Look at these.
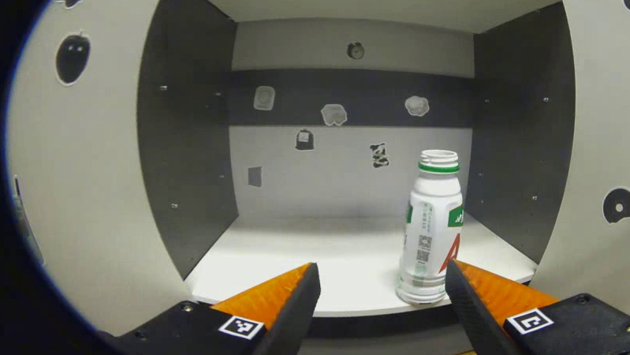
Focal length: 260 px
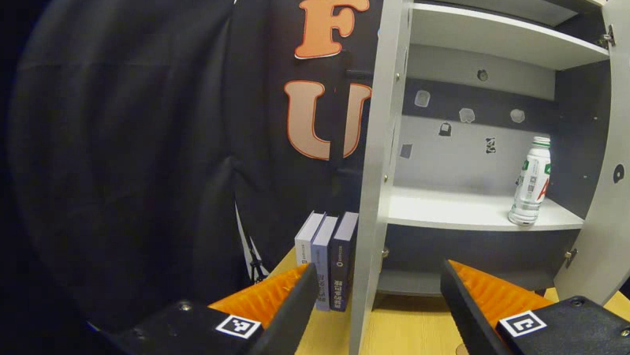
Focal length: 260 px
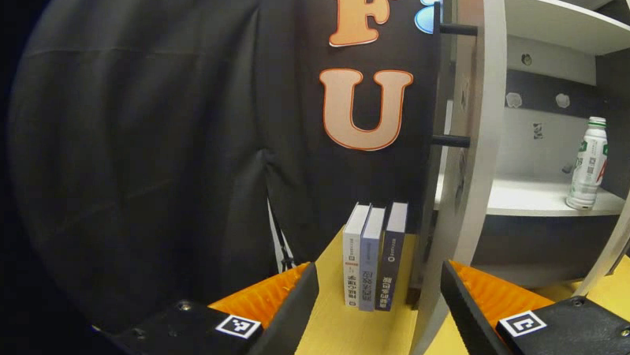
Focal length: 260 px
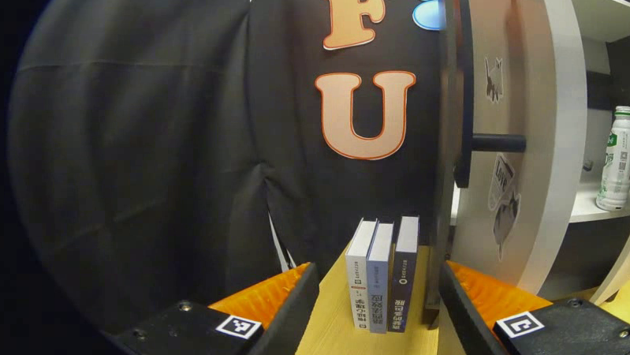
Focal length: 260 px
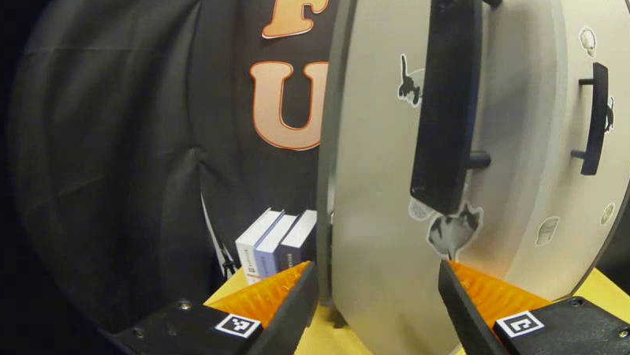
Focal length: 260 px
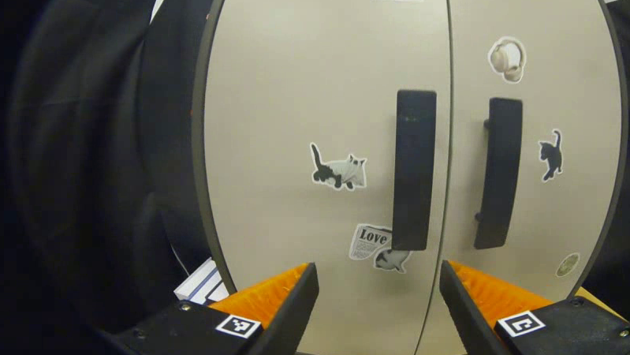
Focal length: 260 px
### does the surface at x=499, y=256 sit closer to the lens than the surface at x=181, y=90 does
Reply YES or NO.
YES.

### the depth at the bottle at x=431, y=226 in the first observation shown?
Approx. 19.2 cm.

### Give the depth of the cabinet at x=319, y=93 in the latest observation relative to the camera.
Approx. 20.3 cm.

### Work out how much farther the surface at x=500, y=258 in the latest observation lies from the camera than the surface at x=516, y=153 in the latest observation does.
Approx. 5.9 cm.

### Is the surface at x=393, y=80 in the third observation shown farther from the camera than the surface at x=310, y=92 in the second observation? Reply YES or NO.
NO.

